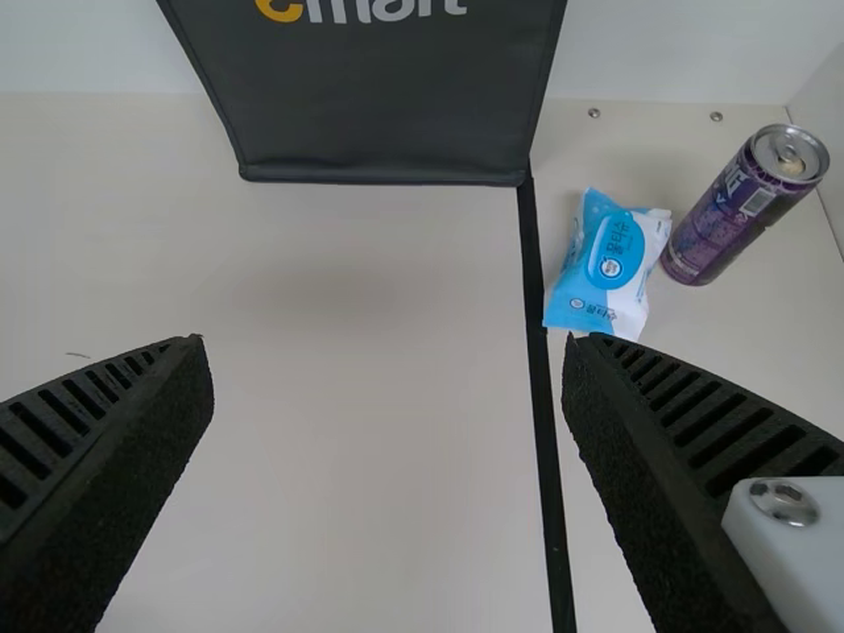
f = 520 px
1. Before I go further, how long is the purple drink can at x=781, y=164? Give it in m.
roughly 0.156 metres
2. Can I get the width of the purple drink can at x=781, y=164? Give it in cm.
roughly 5.3 centimetres
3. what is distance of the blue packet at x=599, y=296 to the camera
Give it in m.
roughly 0.434 metres
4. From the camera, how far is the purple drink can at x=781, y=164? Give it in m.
roughly 0.364 metres
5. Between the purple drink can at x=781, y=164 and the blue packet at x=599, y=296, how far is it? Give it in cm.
roughly 15.7 centimetres
